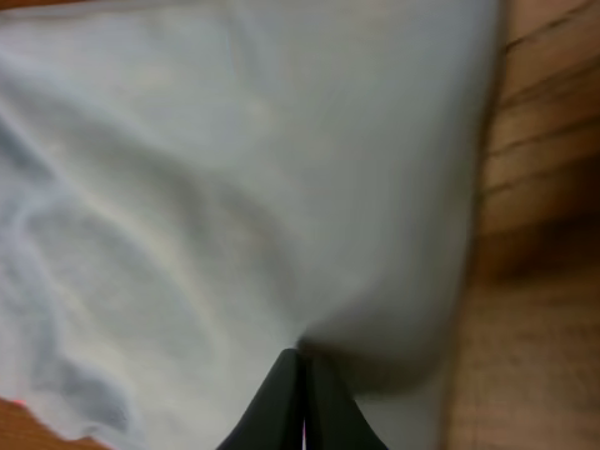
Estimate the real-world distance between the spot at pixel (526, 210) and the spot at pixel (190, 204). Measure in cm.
Approximately 9.5 cm

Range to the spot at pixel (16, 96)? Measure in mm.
Approximately 153 mm

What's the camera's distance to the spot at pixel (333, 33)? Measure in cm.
Approximately 9.7 cm

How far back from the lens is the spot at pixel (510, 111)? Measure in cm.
Approximately 8.7 cm

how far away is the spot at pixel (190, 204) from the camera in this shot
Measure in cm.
Approximately 13.1 cm

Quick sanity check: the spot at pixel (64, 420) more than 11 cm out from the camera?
Yes

